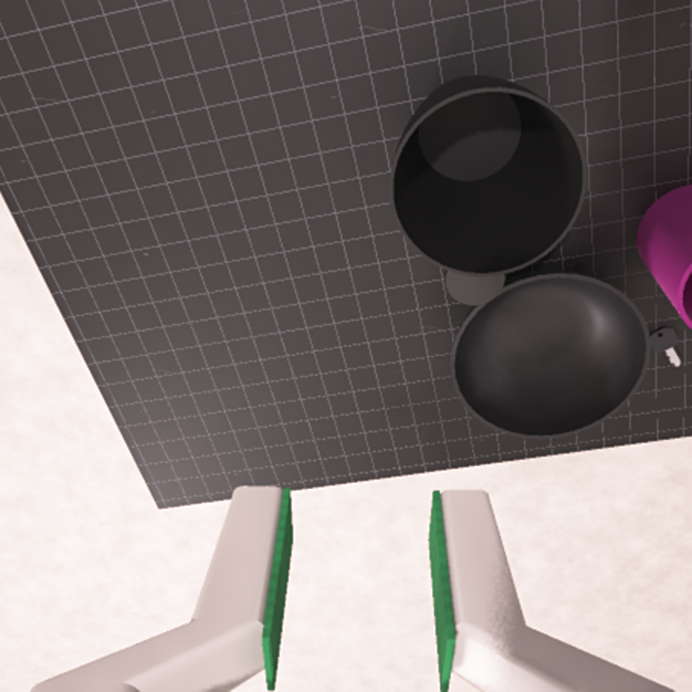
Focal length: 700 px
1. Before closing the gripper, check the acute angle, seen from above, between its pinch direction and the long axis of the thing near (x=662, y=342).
54 deg
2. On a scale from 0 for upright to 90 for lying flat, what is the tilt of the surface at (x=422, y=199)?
9 deg
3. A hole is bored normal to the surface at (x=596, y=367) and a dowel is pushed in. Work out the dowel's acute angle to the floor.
47 deg
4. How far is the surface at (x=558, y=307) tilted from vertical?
89 deg
